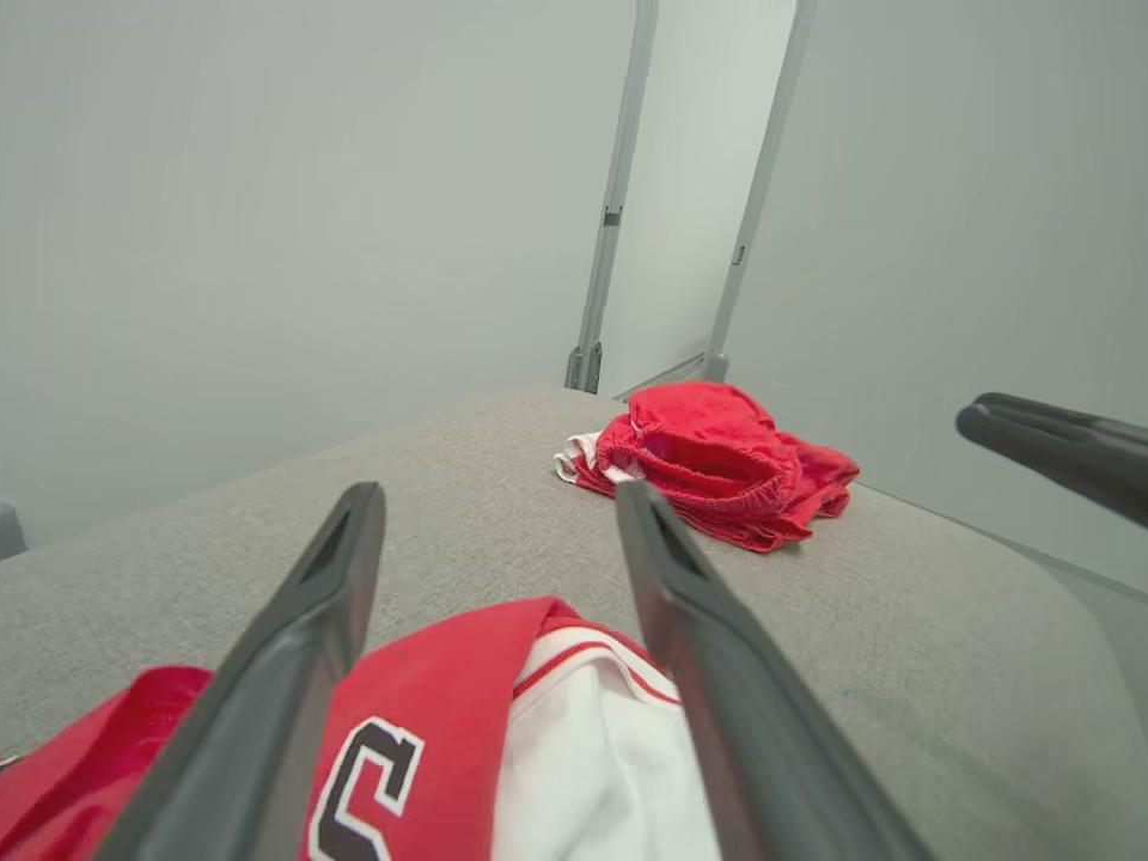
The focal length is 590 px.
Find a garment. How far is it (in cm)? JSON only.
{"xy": [744, 480], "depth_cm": 35.2}
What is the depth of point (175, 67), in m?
0.50
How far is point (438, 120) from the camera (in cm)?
74.3
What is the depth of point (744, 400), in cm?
44.6
